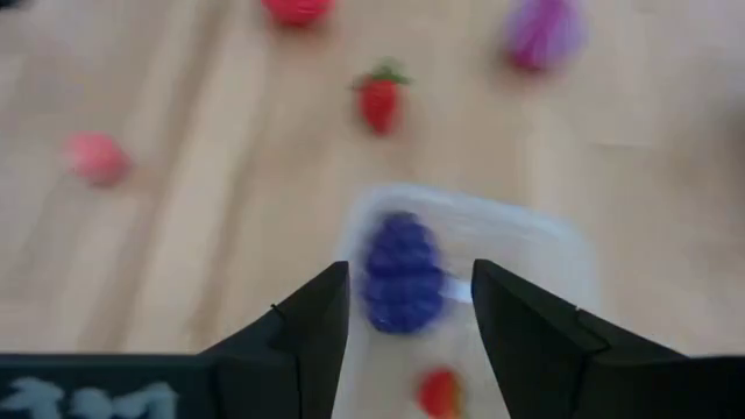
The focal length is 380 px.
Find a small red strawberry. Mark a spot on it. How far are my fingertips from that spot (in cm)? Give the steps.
Where the fingertips would meet: at (410, 275), depth ≈ 10.9 cm
Small red strawberry: at (378, 83), depth ≈ 24.4 cm
Ahead = object depth − fingertip depth = 24.4 − 10.9 = 13.5 cm
Right of the fingertips ≈ -0.7 cm
Down from the fingertips ≈ -10.1 cm
Total distance = √(ahead² + right² + down²) = √(13.5² + (-0.7)² + (-10.1)²) = 16.9 cm
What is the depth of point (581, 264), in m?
0.231
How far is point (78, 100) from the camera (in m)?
0.269
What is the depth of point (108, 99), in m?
0.270
